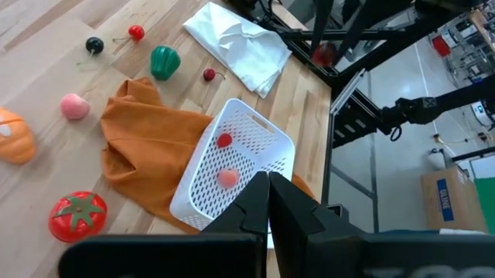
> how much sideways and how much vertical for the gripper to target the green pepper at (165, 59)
15.0 centimeters to the left and 4.2 centimeters up.
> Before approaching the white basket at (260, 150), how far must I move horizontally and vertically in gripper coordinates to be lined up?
1.0 centimeters to the right and 12.5 centimeters down.
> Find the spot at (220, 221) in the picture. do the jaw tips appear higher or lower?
Higher.
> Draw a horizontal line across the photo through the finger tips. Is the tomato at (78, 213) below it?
Yes.
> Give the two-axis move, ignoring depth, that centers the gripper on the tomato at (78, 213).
19.1 centimeters to the left and 10.6 centimeters down.
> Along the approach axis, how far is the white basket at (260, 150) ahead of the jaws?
34.6 centimeters.
